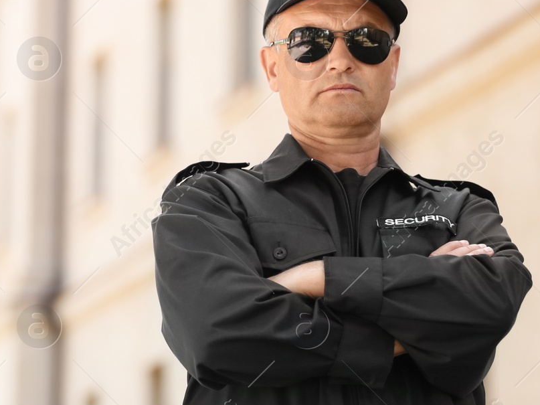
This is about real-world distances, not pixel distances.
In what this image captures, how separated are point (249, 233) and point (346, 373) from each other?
0.45 m

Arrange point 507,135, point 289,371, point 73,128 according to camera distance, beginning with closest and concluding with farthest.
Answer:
point 289,371, point 507,135, point 73,128

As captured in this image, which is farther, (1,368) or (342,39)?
(1,368)

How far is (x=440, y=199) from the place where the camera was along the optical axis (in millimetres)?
3768

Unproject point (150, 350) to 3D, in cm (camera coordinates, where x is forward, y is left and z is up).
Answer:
(1971, 149, -184)

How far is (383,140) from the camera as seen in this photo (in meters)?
14.3

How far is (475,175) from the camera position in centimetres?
1290

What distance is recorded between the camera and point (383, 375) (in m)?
3.32

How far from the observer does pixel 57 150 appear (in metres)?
24.2

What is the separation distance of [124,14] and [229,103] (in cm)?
475

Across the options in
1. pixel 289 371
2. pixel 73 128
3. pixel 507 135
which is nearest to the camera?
pixel 289 371

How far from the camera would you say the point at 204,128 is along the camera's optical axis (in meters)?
18.7

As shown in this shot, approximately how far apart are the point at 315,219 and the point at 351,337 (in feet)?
1.11

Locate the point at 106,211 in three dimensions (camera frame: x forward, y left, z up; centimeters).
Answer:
(2194, 226, -12)

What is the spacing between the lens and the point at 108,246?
21.8 metres

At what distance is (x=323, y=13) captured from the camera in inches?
142

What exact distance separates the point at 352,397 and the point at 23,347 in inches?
821

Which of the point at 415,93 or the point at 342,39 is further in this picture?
the point at 415,93

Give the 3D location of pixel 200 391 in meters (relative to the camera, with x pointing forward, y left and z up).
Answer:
(3.45, 0.15, -0.41)

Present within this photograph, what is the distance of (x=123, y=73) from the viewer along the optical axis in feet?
71.9

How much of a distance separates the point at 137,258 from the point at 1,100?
7.38 meters

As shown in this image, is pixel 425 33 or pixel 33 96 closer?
pixel 425 33

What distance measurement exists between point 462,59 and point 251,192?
31.7ft
